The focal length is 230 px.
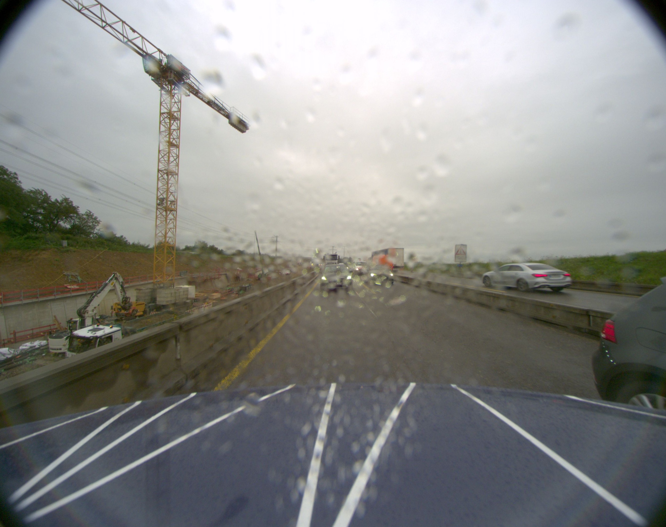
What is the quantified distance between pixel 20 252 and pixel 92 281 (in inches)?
483

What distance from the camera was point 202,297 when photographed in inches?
1484

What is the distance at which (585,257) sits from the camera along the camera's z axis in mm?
20586

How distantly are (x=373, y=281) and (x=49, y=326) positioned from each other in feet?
121

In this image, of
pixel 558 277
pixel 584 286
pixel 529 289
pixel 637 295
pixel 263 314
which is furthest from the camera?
pixel 529 289

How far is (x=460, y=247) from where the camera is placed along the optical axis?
87.2 ft

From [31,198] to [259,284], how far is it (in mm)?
43346

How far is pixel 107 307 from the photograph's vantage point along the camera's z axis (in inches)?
1347

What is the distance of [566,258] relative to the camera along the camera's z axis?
81.3ft

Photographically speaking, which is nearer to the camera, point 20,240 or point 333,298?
point 333,298

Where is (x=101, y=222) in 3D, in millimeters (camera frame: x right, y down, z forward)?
(-56041, -10365, 56373)

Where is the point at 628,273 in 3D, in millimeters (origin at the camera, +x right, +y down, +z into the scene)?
(19817, 482, 15759)

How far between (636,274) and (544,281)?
11.7m

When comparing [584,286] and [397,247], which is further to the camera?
[397,247]

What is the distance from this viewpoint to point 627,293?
6.94 ft

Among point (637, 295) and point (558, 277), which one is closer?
point (637, 295)

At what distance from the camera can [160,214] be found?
31.2m

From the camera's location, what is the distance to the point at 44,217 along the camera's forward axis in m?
46.8

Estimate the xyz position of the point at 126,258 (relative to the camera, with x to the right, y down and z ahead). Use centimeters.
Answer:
(-4227, -158, 4760)

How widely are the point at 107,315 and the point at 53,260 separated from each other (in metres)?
12.6

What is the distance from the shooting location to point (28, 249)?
3681 cm

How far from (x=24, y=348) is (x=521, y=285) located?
37715 millimetres

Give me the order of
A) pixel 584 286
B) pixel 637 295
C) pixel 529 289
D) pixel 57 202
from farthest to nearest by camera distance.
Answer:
pixel 57 202 → pixel 529 289 → pixel 584 286 → pixel 637 295
